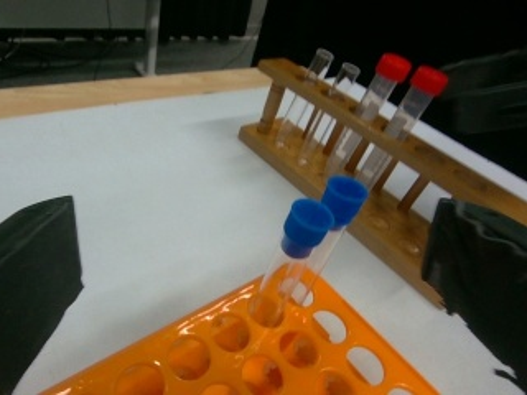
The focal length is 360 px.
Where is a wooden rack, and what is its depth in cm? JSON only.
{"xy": [387, 226], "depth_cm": 29.6}
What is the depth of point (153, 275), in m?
0.232
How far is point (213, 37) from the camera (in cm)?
247.2
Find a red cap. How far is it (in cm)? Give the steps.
Pixel: (392, 68)
Endpoints: (379, 60), (407, 74)
Span in the image = √((407 − 379)² + (74 − 60)²) = 31 px
Physical span ≈ 2.1 cm
Distance = focal length × physical span ÷ span in the image = 360 × 2.1 ÷ 31 = 24.4 cm
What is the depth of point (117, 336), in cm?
19.8
